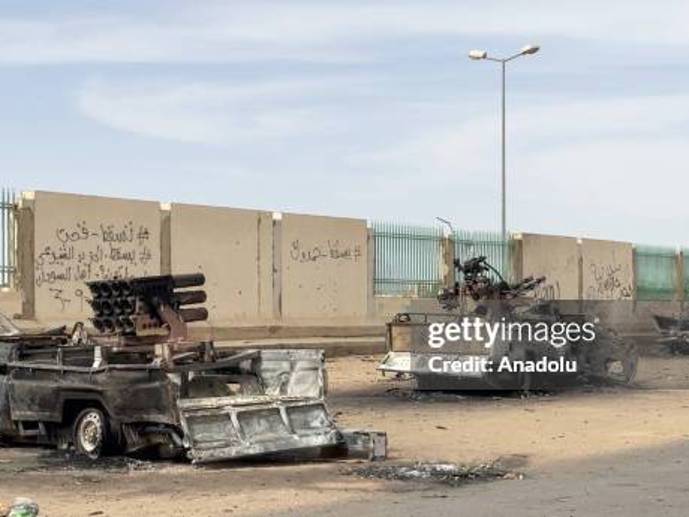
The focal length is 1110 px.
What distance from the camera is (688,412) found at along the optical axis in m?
17.1

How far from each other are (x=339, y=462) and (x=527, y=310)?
8.74 metres

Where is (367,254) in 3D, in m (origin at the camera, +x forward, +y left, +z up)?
(31.58, -0.66, 0.13)

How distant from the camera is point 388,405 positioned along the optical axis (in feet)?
59.1

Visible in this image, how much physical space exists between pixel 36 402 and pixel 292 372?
2.76m

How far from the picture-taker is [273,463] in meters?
11.4

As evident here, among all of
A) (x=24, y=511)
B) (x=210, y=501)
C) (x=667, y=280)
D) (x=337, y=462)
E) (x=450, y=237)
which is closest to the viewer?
(x=24, y=511)

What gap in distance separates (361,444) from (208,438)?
1.73 metres

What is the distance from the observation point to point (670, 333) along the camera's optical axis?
3051 cm

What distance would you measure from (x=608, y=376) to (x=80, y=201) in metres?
11.3

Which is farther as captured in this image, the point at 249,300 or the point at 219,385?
the point at 249,300

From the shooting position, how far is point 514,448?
13.0m

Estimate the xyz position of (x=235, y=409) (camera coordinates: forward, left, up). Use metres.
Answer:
(10.97, 1.07, -1.49)

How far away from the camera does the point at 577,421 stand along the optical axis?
15816 millimetres

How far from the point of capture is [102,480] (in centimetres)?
1033

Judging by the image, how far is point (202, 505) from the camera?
9007mm

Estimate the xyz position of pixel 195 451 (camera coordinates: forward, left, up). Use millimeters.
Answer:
(10691, 1435, -1860)

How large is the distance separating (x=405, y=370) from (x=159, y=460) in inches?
326

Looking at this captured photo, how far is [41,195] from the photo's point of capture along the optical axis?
73.0 ft

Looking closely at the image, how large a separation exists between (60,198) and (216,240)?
4.80 meters

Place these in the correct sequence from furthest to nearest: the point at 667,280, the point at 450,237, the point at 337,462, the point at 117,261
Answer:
the point at 667,280
the point at 450,237
the point at 117,261
the point at 337,462

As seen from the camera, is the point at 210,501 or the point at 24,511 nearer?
the point at 24,511
